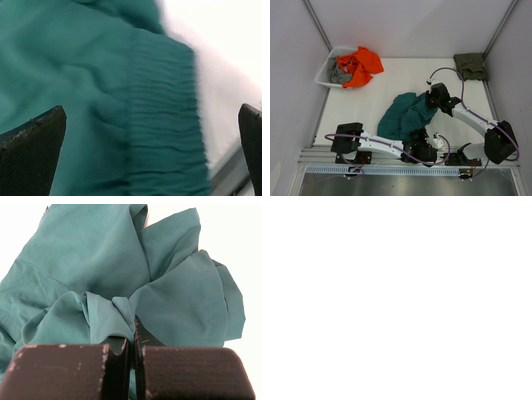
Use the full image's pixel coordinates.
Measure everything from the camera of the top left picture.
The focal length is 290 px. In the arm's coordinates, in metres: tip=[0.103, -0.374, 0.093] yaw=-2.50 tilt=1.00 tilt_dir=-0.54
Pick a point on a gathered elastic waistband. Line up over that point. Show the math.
Gathered elastic waistband: pixel (162, 119)
Spot straight below the gripper: (189, 104)
Error right in the image ≈ -0.011 m
Error up in the image ≈ -0.009 m
Image right, in the arm's axes = (cos(yaw), sin(yaw)) = (cos(-2.50), sin(-2.50)) = (-0.801, -0.598)
Image up, in the arm's axes = (-sin(yaw), cos(yaw)) = (0.598, -0.801)
Move = error right × image right + error up × image up = -0.011 × (-0.801, -0.598) + (-0.009) × (0.598, -0.801) = (0.003, 0.014) m
New position = tip + move = (0.103, -0.374) + (0.003, 0.014) = (0.106, -0.360) m
Length of the move = √(0.003² + 0.014²) = 0.014 m
Already lined up (within 0.02 m)? 0.014 < 0.02, so yes
